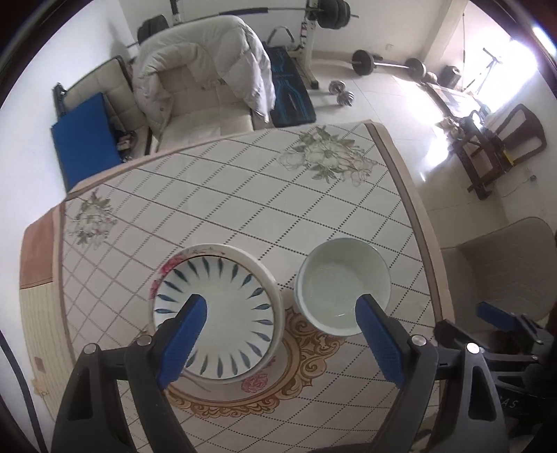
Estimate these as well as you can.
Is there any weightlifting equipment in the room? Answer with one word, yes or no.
Yes
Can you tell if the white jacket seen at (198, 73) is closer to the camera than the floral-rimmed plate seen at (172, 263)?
No
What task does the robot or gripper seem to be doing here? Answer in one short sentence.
It seems to be handling or arranging bowls on a table.
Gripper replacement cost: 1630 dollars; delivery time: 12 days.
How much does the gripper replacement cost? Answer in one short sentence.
The gripper replacement costs 1630 dollars.
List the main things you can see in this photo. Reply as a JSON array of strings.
["table with a patterned cover", "patterned bowl", "plain white bowl", "black gripper fingers", "chairs", "white garment", "barbells", "dumbbell"]
